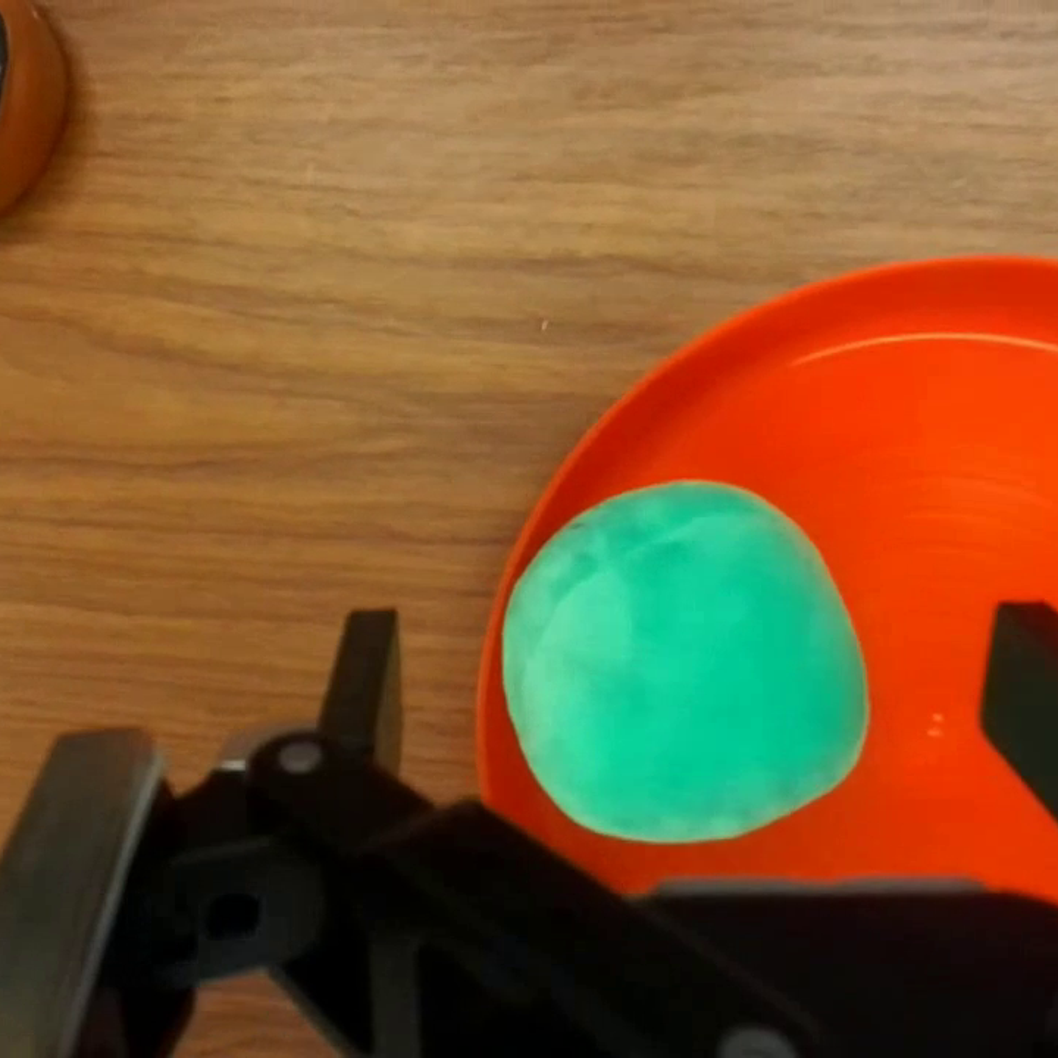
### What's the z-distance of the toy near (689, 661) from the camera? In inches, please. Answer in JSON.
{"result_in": 7.5}

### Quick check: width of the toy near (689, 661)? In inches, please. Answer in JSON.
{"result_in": 2.6}

